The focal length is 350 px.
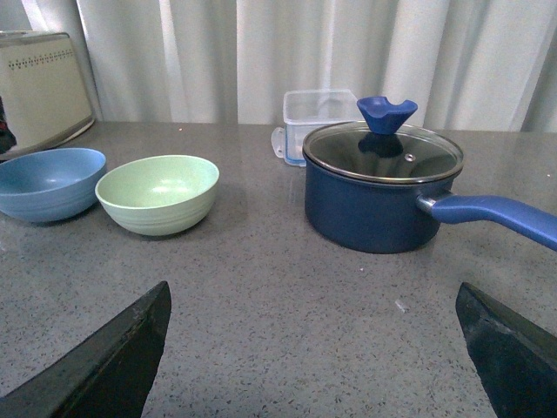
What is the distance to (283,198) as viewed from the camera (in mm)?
469

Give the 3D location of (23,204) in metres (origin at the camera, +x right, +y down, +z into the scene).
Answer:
(-0.276, -0.010, 0.371)

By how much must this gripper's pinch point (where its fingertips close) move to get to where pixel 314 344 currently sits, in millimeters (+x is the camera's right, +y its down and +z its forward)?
(20, 79, 168)

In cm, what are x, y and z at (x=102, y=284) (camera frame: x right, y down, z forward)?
(-16.8, 6.8, 32.7)

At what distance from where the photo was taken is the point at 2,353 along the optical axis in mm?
263

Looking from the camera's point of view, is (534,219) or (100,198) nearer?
(534,219)

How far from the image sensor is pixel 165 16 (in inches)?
25.67

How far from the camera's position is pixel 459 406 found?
8.91 inches

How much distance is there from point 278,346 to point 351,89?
57.8 centimetres

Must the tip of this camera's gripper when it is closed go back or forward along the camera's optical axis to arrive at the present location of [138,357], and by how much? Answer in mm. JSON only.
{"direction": "back", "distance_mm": 20}

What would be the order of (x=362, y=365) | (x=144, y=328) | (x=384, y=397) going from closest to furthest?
1. (x=144, y=328)
2. (x=384, y=397)
3. (x=362, y=365)

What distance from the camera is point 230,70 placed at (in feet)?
2.382

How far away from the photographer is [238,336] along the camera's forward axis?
27.5 cm

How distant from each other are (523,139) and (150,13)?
765 millimetres

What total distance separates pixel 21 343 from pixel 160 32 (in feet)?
2.019

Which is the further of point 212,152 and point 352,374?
point 212,152

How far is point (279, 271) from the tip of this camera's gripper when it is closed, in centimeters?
24.5

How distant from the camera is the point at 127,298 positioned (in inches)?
12.27

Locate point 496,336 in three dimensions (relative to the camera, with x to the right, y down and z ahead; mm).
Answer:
(53, 30, 84)

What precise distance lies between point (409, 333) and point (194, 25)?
65.6 cm

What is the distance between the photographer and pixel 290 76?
708 millimetres

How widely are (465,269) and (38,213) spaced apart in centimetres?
46.0

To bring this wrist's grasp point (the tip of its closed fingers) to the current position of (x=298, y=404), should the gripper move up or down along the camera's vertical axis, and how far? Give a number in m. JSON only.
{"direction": "down", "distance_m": 0.105}

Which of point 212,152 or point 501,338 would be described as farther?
point 212,152

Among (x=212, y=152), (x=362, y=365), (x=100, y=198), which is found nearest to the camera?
(x=362, y=365)

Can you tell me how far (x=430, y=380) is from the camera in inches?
9.53

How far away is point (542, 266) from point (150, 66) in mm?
760
